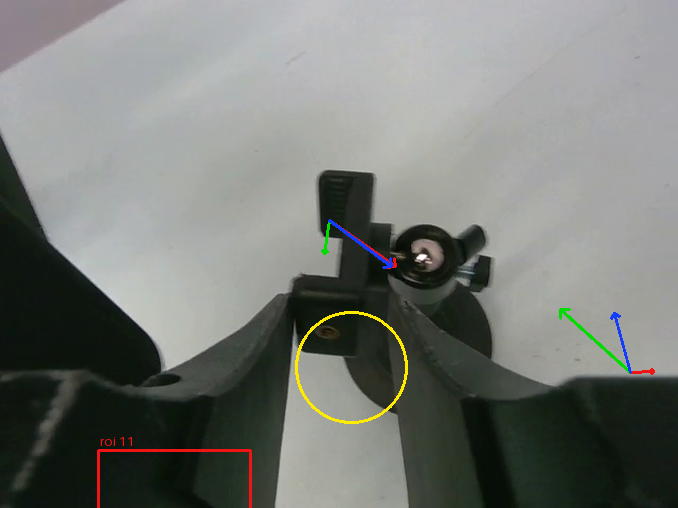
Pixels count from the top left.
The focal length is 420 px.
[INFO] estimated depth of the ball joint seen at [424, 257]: 16 cm
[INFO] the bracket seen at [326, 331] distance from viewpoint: 15 cm
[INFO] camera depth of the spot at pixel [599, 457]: 3 cm
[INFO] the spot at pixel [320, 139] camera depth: 41 cm
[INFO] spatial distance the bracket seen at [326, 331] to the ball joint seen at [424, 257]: 5 cm
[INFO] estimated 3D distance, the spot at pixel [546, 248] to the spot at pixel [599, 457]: 33 cm
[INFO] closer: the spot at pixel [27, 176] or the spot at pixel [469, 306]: The spot at pixel [469, 306]
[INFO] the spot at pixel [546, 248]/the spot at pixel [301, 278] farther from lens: The spot at pixel [546, 248]
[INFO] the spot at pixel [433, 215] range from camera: 36 cm
